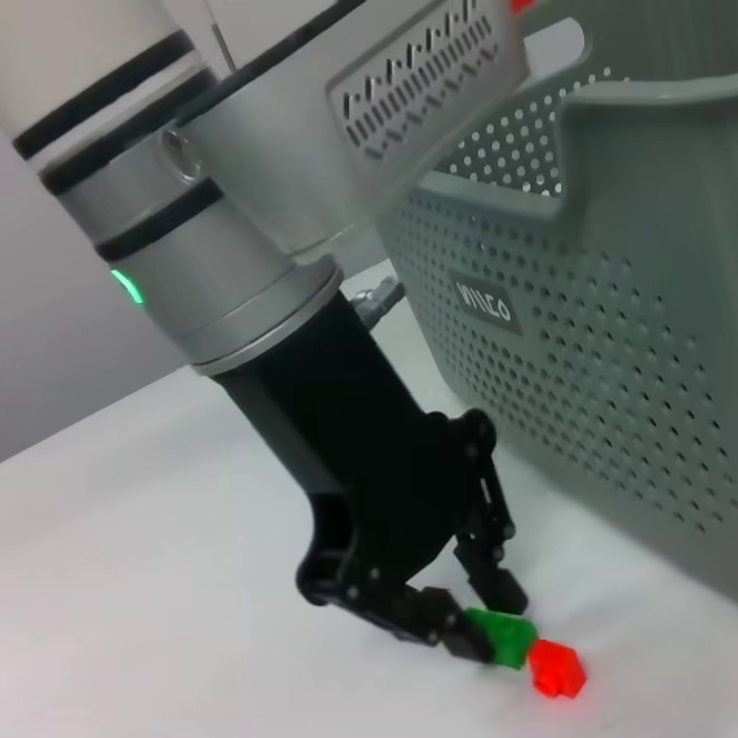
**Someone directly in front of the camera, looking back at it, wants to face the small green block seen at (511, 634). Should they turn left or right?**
left

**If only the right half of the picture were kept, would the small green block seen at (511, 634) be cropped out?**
no

